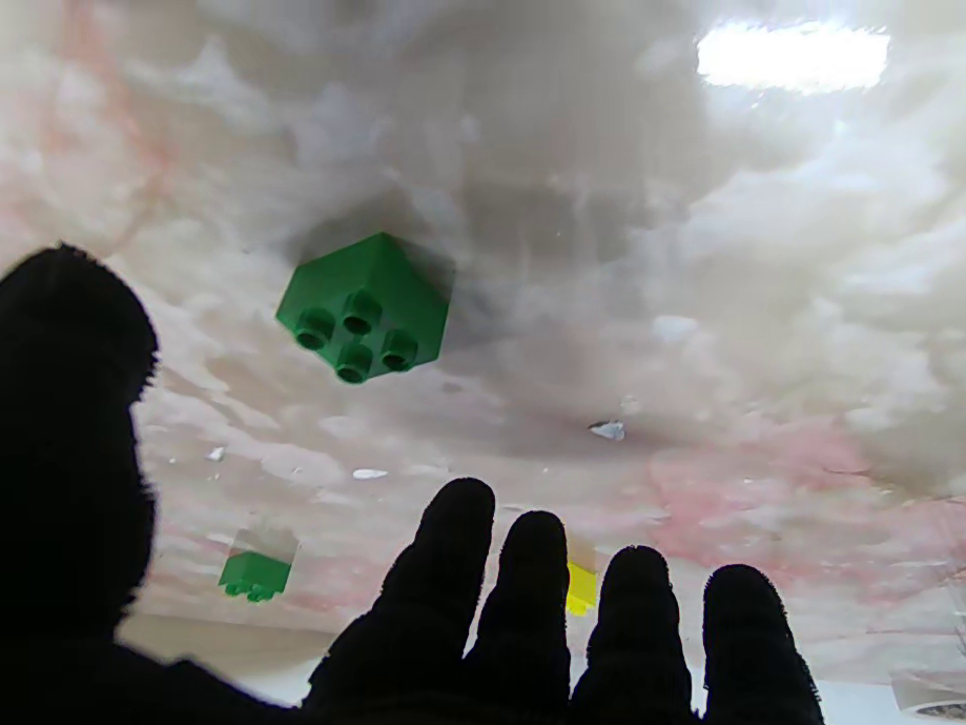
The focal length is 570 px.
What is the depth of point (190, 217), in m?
0.150
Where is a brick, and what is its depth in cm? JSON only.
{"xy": [365, 307], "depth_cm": 14.0}
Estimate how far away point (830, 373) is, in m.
0.176
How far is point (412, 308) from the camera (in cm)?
15.2
